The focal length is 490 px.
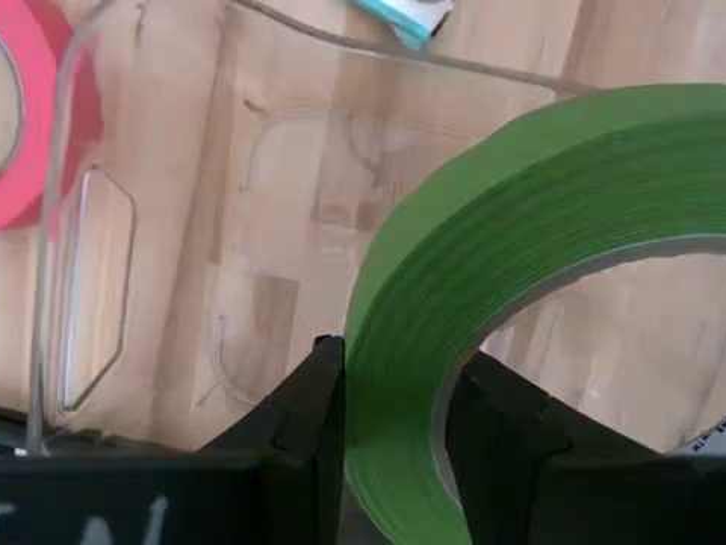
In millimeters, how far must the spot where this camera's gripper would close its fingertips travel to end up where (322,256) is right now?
124

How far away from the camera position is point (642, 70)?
0.204m

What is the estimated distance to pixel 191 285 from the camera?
0.772 ft

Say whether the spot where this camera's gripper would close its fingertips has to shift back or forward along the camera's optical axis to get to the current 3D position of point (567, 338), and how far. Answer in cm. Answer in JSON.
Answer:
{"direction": "forward", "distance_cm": 11.7}

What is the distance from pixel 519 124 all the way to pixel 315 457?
66mm

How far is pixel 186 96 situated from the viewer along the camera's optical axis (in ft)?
0.718

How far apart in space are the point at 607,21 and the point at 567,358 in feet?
0.473

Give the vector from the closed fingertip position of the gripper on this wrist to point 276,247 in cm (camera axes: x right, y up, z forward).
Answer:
(-4.8, 3.2, 11.9)

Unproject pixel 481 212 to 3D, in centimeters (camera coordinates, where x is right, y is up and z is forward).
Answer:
(1.8, 0.9, 7.6)

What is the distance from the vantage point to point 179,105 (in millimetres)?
220

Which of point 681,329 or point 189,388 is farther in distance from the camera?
point 189,388

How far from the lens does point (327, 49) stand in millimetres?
211

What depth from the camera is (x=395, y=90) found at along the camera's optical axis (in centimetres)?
21.2

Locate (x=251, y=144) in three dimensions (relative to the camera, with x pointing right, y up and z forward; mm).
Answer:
(-50, 58, 221)

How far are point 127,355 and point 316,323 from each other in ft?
0.328

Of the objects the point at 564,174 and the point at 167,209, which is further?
the point at 167,209

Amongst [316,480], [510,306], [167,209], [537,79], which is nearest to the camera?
[316,480]

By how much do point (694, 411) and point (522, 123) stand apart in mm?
209

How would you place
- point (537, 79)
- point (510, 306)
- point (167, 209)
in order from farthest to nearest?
point (167, 209) > point (537, 79) > point (510, 306)

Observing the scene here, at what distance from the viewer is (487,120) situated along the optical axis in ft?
0.694

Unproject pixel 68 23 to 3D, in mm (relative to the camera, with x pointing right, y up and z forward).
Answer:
(-133, 112, 216)

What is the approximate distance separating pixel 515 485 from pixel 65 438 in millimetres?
265

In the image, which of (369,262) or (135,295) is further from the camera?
(135,295)

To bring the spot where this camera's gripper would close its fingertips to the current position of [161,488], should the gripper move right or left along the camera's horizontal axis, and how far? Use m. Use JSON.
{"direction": "left", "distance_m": 0.022}

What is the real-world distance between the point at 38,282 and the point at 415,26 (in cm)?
21.5

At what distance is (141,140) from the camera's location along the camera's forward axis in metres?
0.224

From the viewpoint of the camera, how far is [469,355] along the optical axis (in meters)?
0.086
